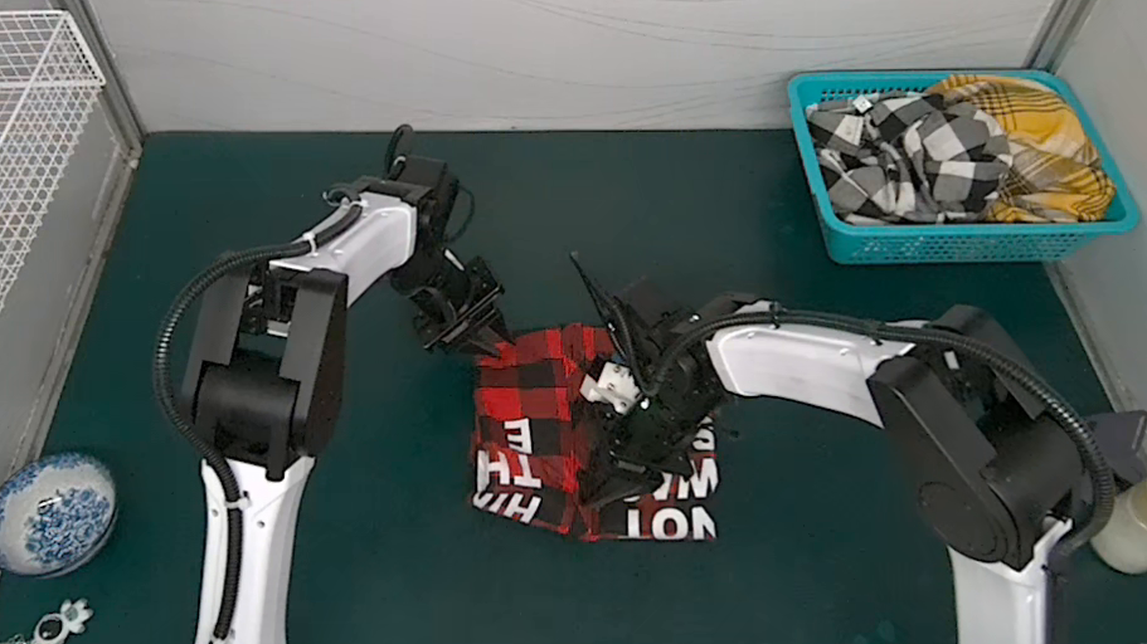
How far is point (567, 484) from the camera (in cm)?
90.5
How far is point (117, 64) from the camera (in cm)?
118.4
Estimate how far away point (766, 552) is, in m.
0.892
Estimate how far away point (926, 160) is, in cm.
109.6
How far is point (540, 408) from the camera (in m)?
0.937
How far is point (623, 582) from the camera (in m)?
0.866
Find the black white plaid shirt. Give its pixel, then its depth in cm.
(898, 157), 111.9 cm
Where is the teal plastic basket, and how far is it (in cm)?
(846, 242), 106.8 cm
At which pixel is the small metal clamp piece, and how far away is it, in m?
(52, 630), 0.821 m
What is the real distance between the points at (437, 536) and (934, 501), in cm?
53.4
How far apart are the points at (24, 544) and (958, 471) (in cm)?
81.7
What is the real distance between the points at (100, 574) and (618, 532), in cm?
48.5
